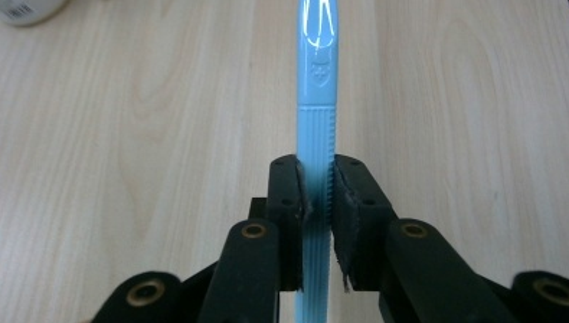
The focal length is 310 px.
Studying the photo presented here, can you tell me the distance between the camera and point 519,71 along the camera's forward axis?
17.1cm

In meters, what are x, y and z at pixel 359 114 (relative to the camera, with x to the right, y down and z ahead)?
(0.043, -0.027, 0.178)

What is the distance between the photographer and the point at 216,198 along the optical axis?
17.5 centimetres

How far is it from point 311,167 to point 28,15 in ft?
0.892

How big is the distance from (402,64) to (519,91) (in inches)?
2.50

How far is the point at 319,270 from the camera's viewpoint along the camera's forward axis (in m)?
0.102

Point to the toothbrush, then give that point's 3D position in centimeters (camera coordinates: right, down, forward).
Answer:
[316, 94], at (0.9, -1.8, 8.3)

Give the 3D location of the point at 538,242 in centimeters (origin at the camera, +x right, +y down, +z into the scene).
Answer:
(11.7, 3.8, 14.2)

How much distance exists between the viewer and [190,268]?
0.164m

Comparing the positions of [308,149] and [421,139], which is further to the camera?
[421,139]

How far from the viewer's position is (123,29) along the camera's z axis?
0.230m

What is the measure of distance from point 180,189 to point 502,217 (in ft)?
0.549

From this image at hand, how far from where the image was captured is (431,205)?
0.509 feet

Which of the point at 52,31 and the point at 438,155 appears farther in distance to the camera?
the point at 52,31

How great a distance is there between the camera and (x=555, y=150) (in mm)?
154

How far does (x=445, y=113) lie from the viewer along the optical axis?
6.68 inches

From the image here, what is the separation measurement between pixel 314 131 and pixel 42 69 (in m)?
0.242

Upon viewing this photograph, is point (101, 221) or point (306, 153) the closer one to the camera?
point (306, 153)
